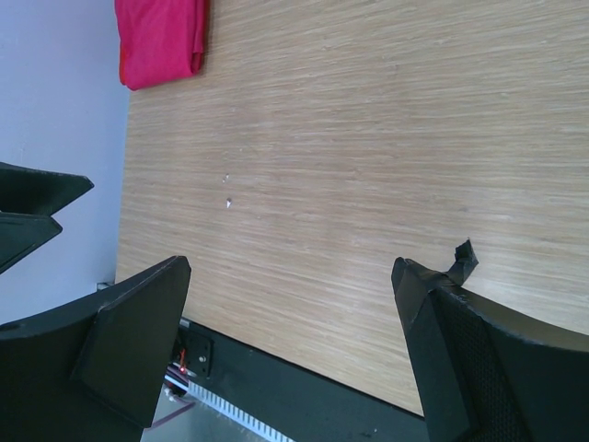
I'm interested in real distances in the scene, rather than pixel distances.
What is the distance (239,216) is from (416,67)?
1.111 feet

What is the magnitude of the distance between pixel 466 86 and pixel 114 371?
430 millimetres

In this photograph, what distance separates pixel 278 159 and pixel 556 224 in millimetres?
359

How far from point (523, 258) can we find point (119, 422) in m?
0.389

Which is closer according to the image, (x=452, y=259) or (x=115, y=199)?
(x=452, y=259)

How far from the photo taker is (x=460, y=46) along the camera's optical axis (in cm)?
40.2

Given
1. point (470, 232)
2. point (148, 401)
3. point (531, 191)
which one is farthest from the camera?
point (470, 232)

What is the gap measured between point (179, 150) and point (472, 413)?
2.239 feet

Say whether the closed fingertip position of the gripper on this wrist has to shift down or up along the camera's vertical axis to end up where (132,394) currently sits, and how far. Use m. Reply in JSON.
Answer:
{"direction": "down", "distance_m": 0.031}

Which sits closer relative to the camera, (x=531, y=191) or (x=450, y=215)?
(x=531, y=191)

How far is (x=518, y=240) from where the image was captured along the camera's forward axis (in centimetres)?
36.7

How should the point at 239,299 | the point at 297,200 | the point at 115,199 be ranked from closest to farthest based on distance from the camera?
the point at 297,200, the point at 239,299, the point at 115,199

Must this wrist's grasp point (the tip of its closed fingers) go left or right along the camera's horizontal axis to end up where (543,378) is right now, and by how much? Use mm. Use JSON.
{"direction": "right", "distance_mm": 45}

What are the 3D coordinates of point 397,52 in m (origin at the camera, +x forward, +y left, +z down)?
(0.444, -0.125, -0.208)

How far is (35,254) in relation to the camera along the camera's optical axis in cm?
73.7

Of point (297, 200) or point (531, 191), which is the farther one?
point (297, 200)

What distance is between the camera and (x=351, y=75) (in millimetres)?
480

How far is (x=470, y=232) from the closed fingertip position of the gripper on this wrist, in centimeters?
31.2

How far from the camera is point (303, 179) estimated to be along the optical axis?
0.523 meters

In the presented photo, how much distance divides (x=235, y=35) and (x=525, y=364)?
657 millimetres

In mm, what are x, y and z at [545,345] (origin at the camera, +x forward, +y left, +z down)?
(62, -43, 22)

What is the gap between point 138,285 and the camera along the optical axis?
0.344ft

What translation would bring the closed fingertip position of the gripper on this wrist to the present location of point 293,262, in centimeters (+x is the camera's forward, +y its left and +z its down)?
(38.1, 0.1, 4.4)

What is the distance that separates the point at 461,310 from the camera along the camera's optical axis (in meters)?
0.091

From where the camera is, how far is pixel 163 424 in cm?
70.1

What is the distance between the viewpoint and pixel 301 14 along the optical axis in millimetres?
528

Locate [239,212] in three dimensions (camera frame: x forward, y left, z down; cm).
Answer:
(59.5, 9.2, -1.4)
